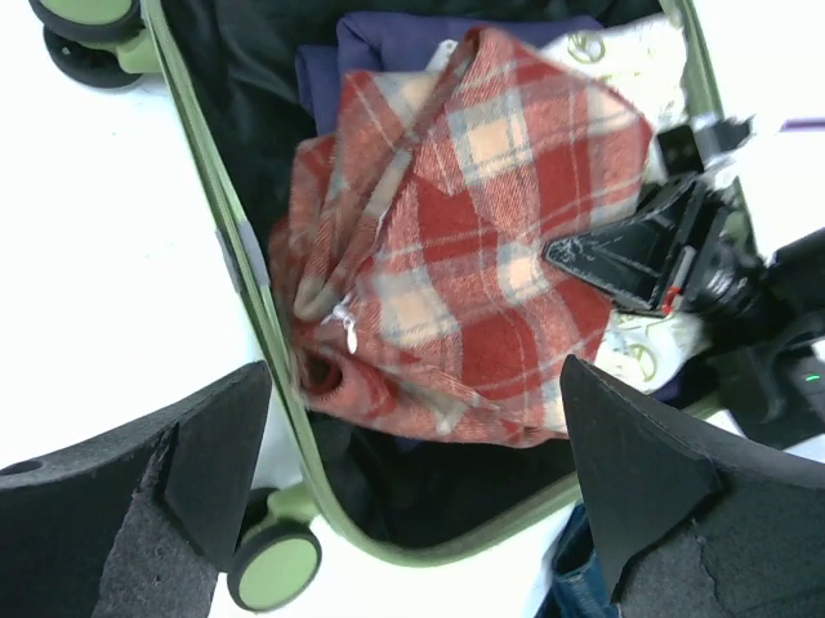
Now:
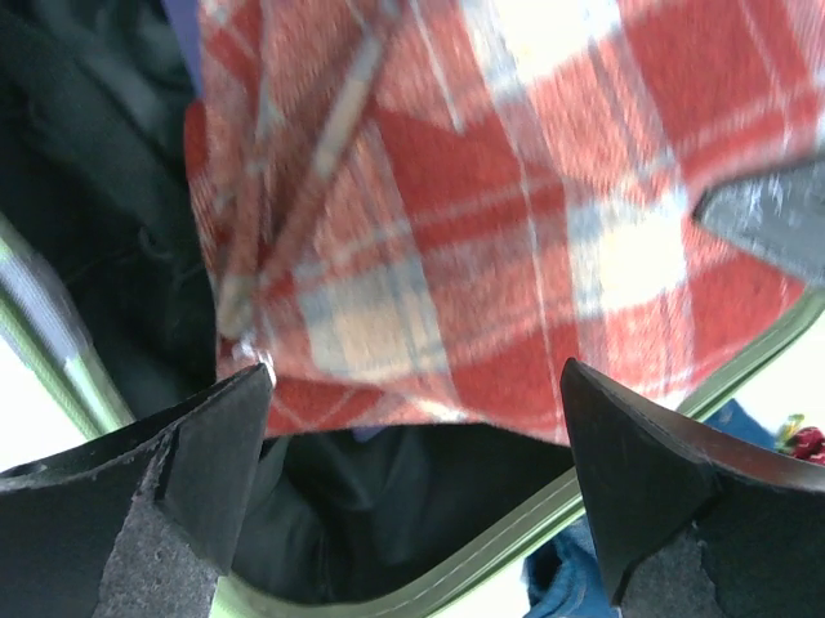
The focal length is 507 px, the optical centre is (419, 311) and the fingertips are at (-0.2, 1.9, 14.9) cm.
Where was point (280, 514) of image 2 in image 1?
[349, 471]
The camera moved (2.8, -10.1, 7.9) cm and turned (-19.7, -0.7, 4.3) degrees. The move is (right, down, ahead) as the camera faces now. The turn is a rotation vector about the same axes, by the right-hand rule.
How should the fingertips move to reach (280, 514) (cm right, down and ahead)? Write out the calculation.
In image 1: (349, 471)
Lens distortion: small
Without the rotation = (349, 471) rotated by (19.7, 0.7, -4.3) degrees = (364, 296)
Shift in y = 296 - 514 = -218 px
Pixels from centre = 296 - 311 = -15 px
Depth = (focal length * move down - pixels from centre * move ahead) / shift = (507 * (-10.1) - (-15) * 7.9) / (-218) = (-5120.7 - (-118.5)) / (-218) = -5002.2 / (-218) = 22.9 cm
Right of the camera ~ -6.4 cm
Down from the camera ~ 9.3 cm
From the fingertips = (right, down, depth) - fingertips = (-6.4, 9.3, 22.9) - (-0.2, 1.9, 14.9) = (-6.2, 7.4, 8.0) cm
Would closing now pinch that exact spot? no
